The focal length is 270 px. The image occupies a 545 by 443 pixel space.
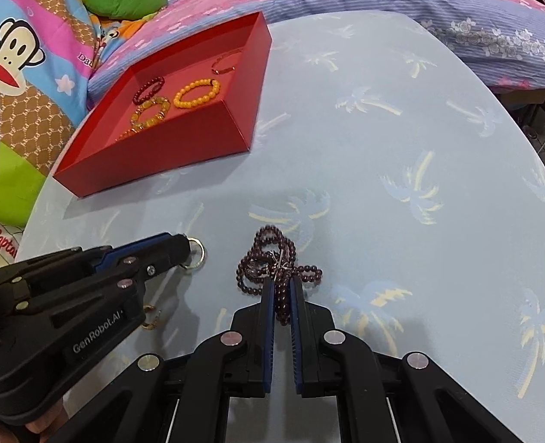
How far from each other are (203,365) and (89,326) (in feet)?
0.14

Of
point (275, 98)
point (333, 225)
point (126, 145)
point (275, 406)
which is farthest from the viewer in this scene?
point (275, 98)

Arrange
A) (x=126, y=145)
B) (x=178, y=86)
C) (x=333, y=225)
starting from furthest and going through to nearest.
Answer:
(x=178, y=86) → (x=126, y=145) → (x=333, y=225)

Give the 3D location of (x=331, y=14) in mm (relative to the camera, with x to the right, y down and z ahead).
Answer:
(91, -333, 326)

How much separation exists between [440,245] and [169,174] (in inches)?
8.54

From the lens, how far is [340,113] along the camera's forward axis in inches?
7.73

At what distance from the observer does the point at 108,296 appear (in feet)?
0.28

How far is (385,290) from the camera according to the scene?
0.13 m

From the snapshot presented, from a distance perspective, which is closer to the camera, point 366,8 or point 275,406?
point 275,406

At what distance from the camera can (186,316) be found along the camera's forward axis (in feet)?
0.51

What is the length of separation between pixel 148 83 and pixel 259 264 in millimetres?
389

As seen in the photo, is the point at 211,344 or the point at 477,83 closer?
the point at 211,344

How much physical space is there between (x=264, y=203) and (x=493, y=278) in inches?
5.88

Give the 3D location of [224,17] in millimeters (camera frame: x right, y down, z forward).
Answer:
(-94, -376, 384)

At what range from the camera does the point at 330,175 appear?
0.559 ft

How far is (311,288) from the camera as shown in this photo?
140 mm

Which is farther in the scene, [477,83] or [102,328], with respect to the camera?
[477,83]

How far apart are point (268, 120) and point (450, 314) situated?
198 millimetres

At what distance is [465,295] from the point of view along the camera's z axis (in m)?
0.11

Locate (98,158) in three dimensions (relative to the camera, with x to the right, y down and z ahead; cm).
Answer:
(-16.4, -5.8, 20.7)

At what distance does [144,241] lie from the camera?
152mm

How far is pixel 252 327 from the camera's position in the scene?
3.29 inches

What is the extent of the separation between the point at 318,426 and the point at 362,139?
18.2 cm
